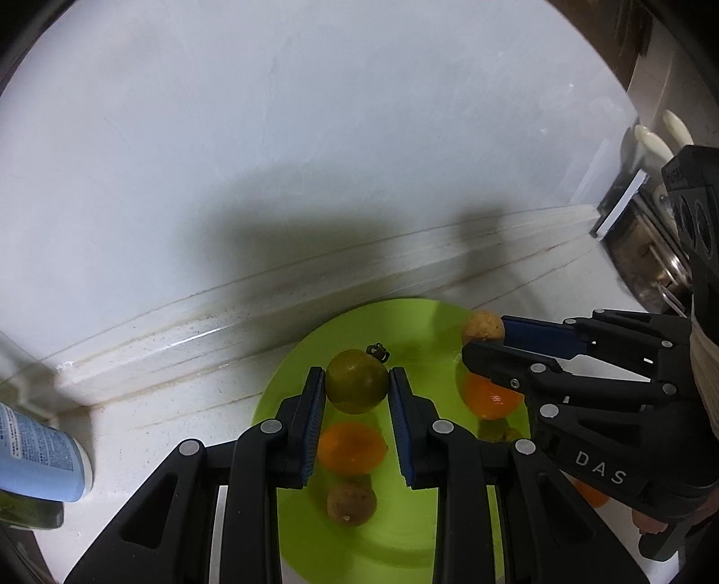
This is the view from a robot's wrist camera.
Operator: At which pixel can you see a small brown fruit, and how far away, in cm? Return JSON.
Robot: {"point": [351, 502], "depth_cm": 11.8}
Operator: Where along the depth axis is pixel (179, 168), counting from the camera? Report lengths in cm. Return JSON.
Robot: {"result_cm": 8.0}
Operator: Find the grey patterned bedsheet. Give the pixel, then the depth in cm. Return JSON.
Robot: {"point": null, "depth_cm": null}
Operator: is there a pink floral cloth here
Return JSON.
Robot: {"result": false}
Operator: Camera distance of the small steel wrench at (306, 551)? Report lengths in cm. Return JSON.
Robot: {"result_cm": null}
Operator: am i right that pixel (401, 449) is further from camera than pixel (439, 320)
Return JSON.
Robot: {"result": false}
Operator: At which pixel can you see a green fruit, and how far away, in cm? Return JSON.
Robot: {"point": [356, 382], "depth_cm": 10.7}
